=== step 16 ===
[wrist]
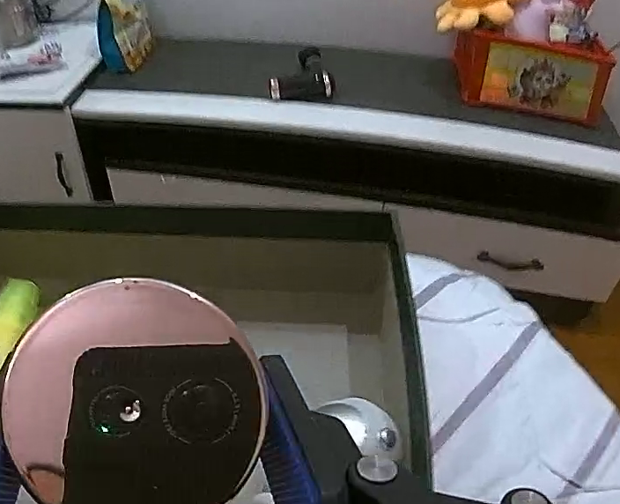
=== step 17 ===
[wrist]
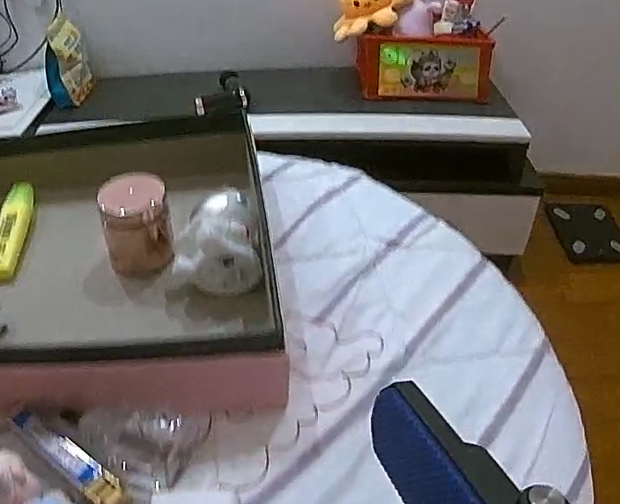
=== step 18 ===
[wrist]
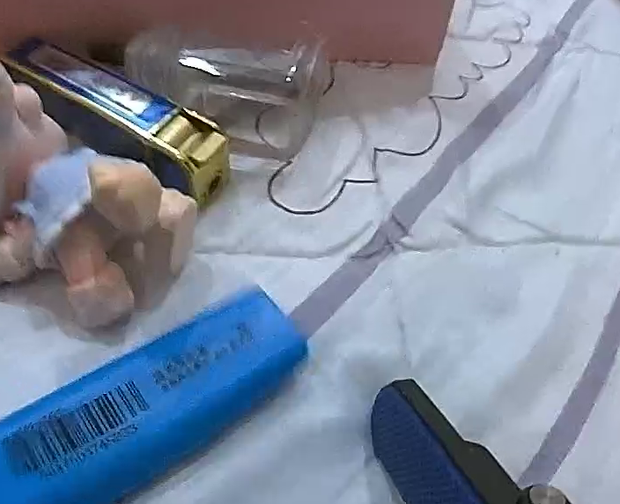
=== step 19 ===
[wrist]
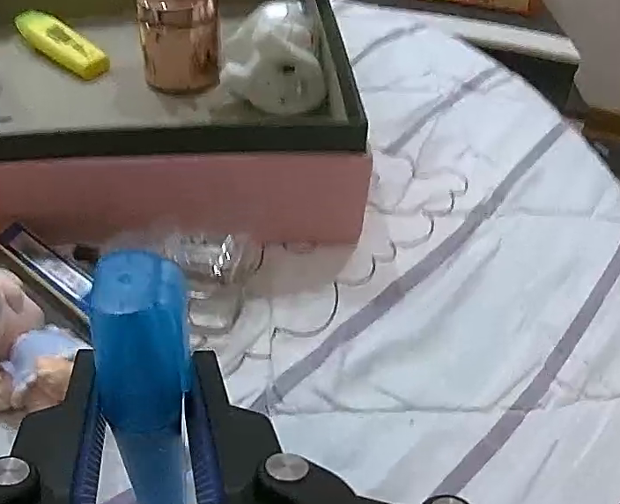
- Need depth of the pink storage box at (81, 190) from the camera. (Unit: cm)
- Around 19.4 centimeters
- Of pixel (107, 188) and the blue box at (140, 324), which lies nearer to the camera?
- The blue box at (140, 324)
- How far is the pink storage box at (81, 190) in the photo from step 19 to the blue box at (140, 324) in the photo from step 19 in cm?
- Around 13.0 centimeters
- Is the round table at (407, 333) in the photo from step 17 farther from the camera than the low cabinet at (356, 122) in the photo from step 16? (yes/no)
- No
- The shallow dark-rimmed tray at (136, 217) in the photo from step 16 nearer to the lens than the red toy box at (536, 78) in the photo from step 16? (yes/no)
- Yes
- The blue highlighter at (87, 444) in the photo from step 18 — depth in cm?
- Around 8.8 centimeters
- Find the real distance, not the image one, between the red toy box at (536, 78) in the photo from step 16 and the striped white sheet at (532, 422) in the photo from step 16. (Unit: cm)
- Around 92.8 centimeters
